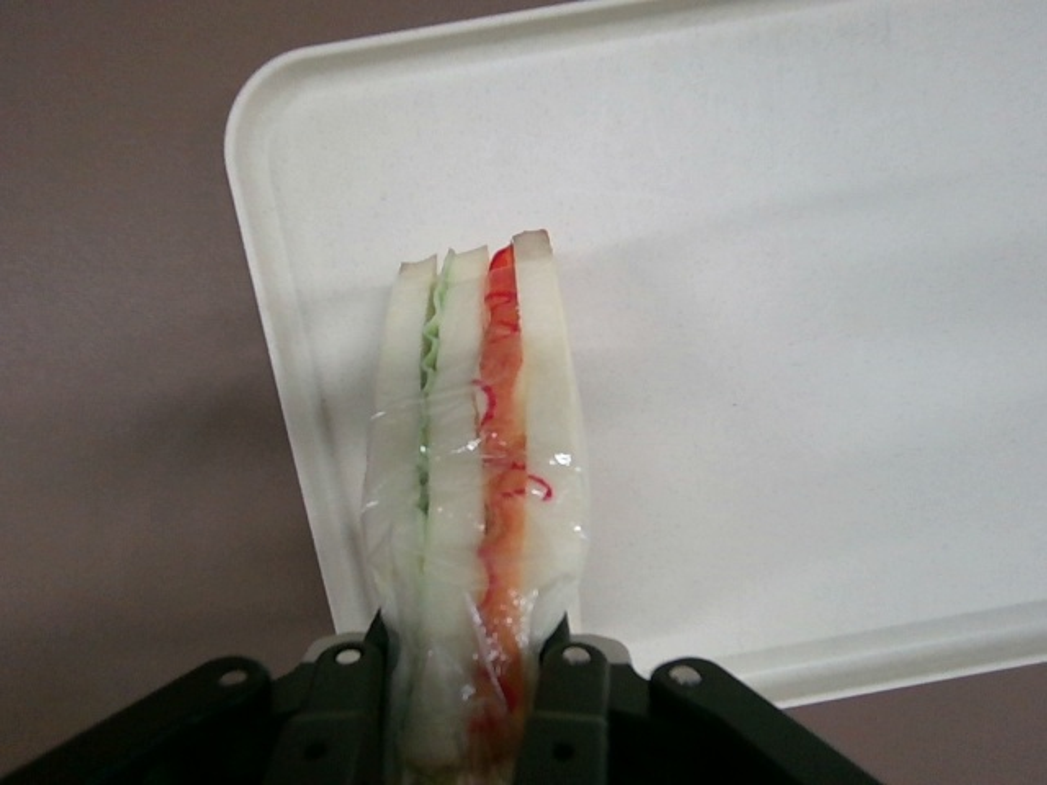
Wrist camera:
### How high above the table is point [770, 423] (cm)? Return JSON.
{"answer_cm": 0.0}

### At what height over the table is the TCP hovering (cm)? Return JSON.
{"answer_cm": 8.4}

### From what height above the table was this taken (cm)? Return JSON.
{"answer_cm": 23.8}

